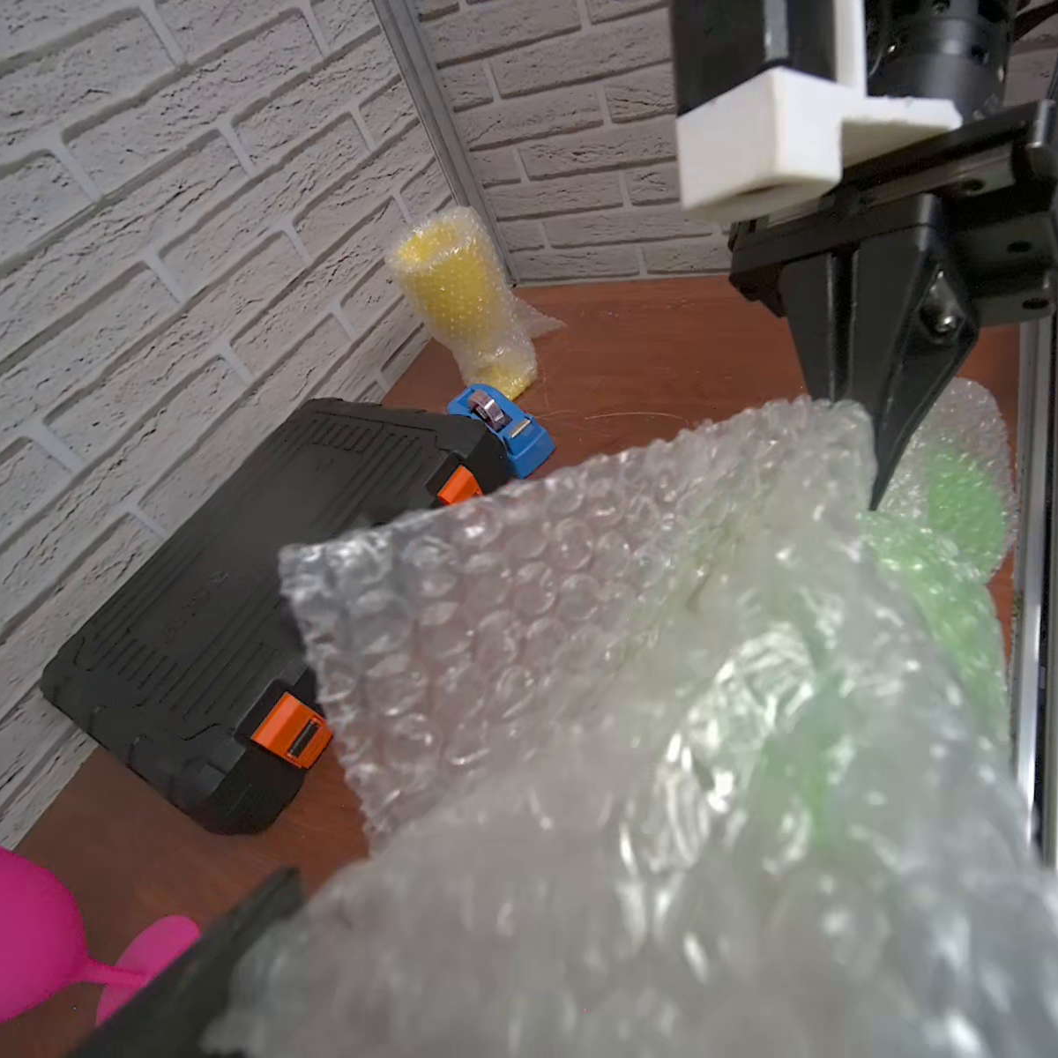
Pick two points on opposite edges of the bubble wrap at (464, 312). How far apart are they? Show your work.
True size ≈ 9.4 cm
Edges: (433, 335), (506, 282)
Size in the image = √((506 - 433)² + (335 - 282)²) = 90 px
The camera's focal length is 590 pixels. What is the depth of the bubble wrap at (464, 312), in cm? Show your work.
Depth = focal length · true size / size in the image = 590 · 9.4 / 90 = 61.6 cm
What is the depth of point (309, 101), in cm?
65.7
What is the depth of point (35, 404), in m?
0.495
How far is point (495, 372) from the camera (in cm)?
67.6
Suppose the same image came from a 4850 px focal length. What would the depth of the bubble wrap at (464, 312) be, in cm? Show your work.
Depth = focal length · true size / size in the image = 4850 · 9.4 / 90 = 506.6 cm
